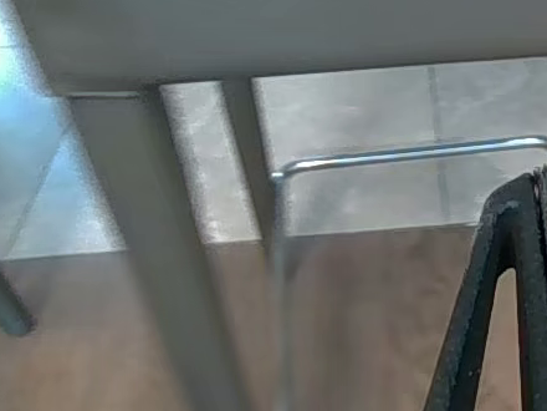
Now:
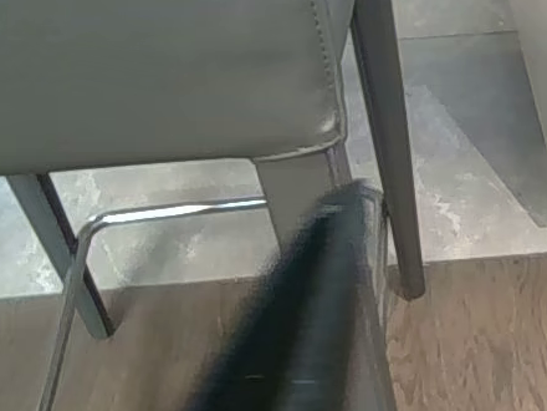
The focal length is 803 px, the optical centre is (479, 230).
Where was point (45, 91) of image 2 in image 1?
out of view
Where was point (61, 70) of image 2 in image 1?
out of view
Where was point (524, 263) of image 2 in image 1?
out of view
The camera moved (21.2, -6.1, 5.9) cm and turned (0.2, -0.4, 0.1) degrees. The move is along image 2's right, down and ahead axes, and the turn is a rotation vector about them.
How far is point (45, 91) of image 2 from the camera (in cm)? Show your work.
Match in image 1: out of view, so can't triangulate
Depth by eye ≈ 32.2 cm
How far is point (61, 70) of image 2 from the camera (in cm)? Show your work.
Match in image 1: out of view, so can't triangulate
Depth by eye ≈ 31.6 cm
